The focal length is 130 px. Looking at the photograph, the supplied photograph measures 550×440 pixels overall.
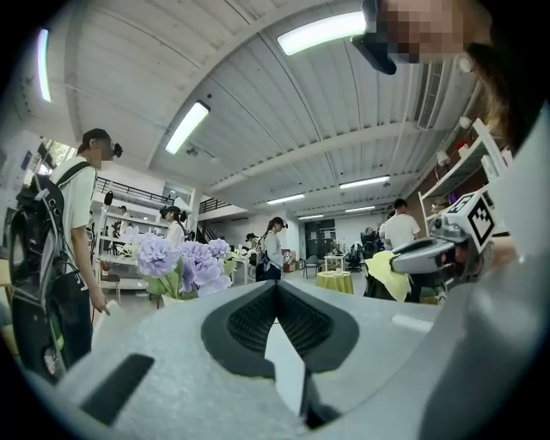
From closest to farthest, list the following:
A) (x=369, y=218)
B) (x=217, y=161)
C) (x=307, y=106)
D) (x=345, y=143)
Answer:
(x=307, y=106) < (x=345, y=143) < (x=217, y=161) < (x=369, y=218)

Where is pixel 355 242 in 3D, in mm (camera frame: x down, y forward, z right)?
(1077, 4773, 3259)

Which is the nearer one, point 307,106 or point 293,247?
point 307,106

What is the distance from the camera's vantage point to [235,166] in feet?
9.615

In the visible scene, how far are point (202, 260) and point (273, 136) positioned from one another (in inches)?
95.38

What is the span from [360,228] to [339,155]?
369.2 centimetres

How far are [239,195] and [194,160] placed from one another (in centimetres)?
207.6

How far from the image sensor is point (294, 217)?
18.016 feet

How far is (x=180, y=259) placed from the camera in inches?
5.19

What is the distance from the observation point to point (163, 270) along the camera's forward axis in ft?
0.335

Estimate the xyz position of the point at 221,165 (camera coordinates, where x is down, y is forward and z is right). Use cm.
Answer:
(-122.3, 285.2, -129.6)

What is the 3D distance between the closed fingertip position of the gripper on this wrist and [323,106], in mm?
2228

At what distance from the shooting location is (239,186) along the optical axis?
382.7 centimetres

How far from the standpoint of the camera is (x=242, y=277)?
12.948ft

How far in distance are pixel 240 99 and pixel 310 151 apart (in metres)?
1.483

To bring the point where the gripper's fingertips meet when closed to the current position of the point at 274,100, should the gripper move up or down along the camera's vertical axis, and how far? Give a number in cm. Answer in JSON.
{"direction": "up", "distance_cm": 162.9}

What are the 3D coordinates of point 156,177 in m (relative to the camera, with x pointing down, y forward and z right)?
(-0.951, 2.432, -2.886)

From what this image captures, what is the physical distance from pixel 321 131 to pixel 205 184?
3477 millimetres

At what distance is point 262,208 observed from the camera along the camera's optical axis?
5259 mm

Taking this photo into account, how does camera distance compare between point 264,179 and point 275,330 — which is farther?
point 264,179

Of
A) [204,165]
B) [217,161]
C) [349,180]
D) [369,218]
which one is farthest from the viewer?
[369,218]

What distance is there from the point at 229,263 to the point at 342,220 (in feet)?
18.718

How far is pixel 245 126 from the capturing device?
1.851 meters

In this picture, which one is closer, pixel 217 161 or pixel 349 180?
pixel 217 161

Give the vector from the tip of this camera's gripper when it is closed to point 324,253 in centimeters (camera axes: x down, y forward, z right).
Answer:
(145.9, 483.0, 195.7)

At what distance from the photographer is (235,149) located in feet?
7.718

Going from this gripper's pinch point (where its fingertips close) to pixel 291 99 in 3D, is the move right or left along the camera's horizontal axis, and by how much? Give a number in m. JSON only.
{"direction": "right", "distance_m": 0.210}
